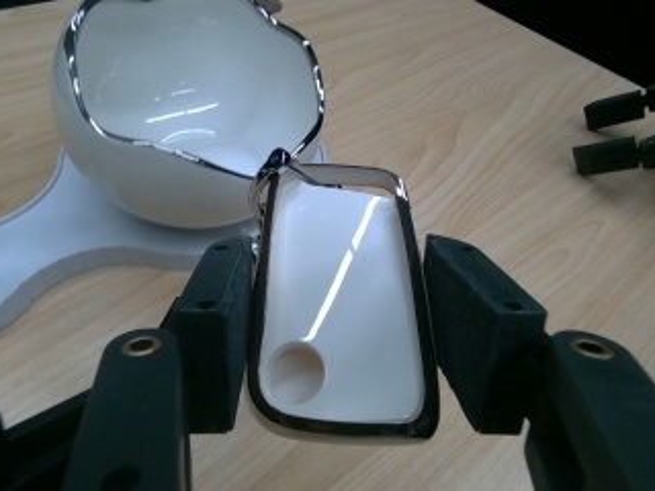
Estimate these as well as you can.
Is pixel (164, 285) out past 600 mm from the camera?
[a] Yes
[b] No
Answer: b
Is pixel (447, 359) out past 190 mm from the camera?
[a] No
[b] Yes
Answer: a
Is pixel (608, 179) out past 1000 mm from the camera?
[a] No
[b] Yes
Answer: a
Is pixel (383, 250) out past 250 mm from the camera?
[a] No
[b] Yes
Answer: a
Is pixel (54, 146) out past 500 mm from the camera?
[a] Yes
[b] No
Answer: b
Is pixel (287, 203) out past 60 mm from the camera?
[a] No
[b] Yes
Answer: b
